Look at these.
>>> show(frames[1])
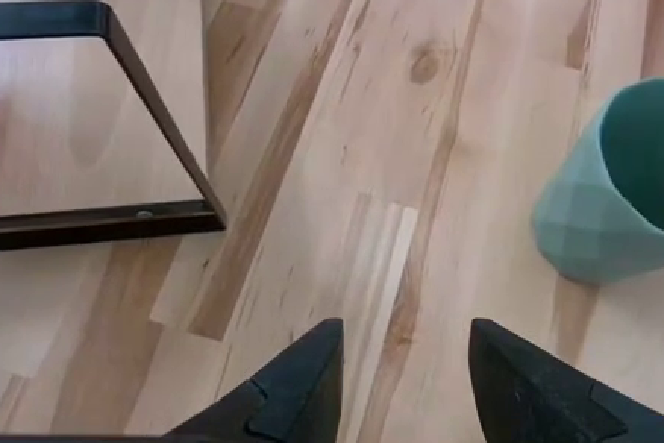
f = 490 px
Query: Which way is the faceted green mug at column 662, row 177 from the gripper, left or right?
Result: right
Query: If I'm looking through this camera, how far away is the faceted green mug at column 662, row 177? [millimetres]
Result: 283 mm
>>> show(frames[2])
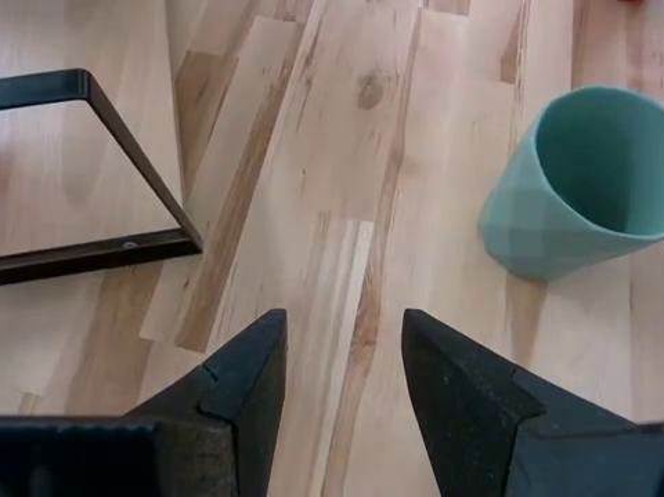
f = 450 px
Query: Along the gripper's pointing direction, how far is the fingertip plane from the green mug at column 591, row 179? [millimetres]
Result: 185 mm
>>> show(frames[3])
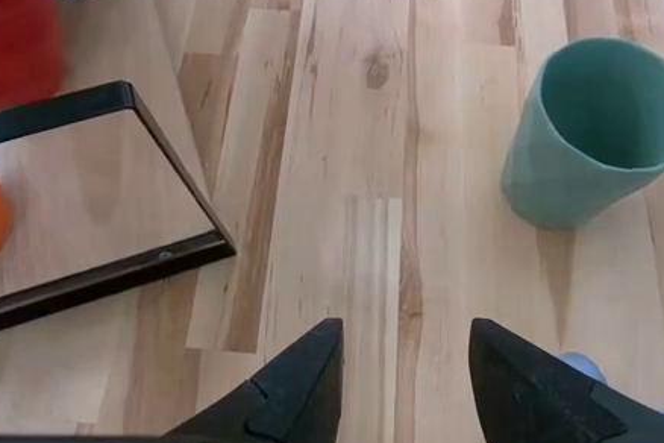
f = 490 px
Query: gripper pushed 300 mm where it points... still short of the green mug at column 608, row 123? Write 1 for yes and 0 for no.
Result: 0
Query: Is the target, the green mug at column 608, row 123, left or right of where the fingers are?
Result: right
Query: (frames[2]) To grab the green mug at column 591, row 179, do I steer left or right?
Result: right
